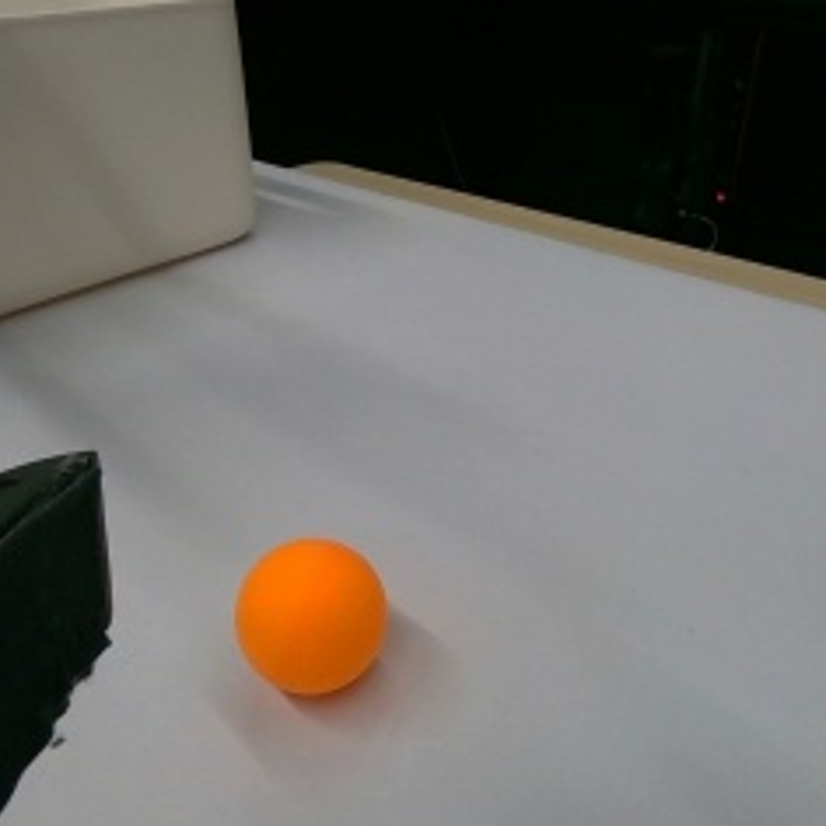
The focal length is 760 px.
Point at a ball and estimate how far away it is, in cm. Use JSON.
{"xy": [309, 617], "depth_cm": 18.5}
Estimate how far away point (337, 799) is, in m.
0.181
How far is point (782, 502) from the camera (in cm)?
26.5
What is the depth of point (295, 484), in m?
0.289
